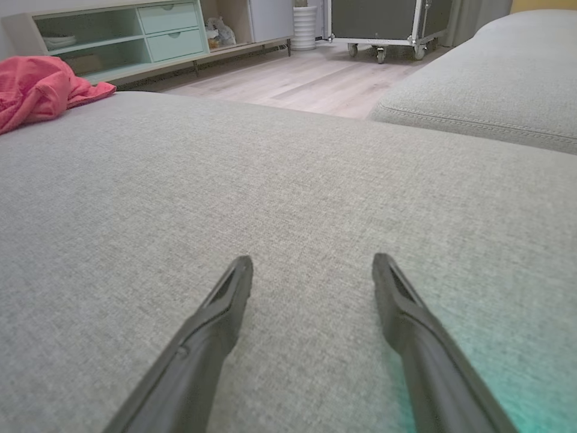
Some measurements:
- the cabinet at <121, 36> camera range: 191.3cm
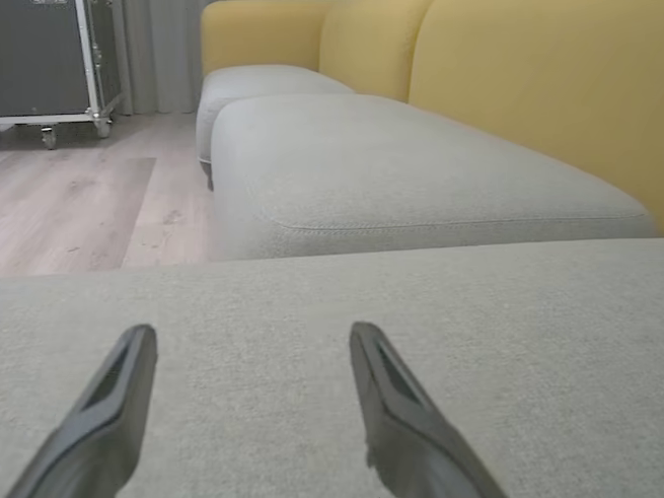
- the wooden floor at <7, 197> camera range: 165.6cm
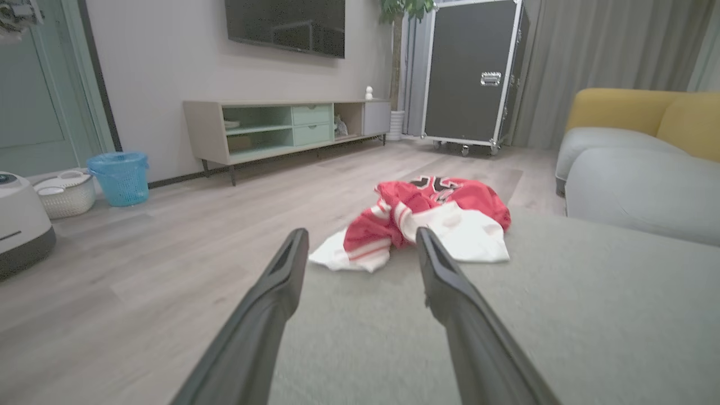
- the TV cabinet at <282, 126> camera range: 198.3cm
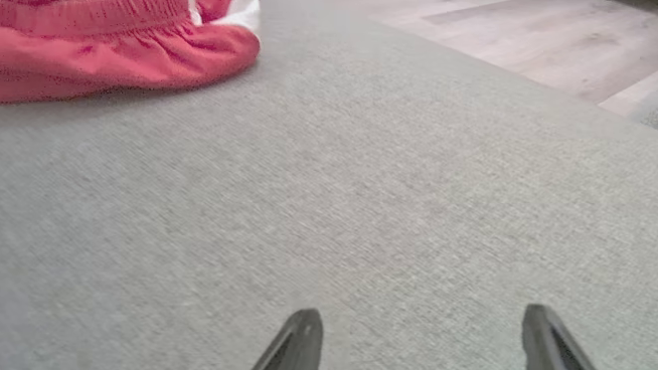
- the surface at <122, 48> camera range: 28.1cm
